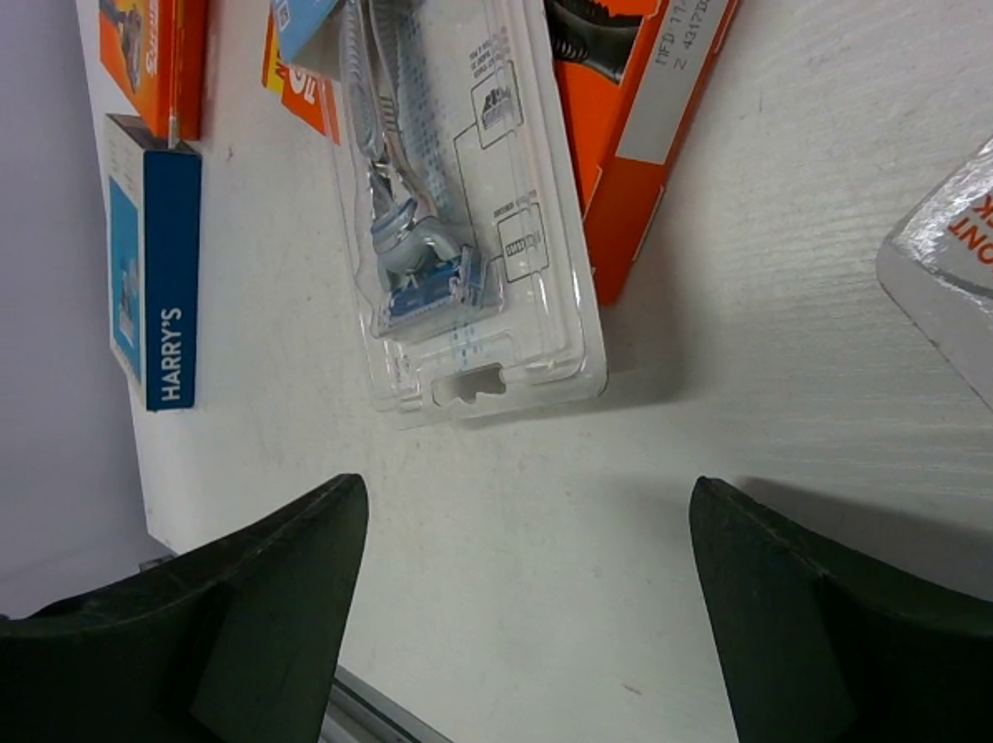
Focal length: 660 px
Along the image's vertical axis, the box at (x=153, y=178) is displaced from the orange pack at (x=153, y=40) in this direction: down.
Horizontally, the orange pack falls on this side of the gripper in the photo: left
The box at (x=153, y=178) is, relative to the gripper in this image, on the left.
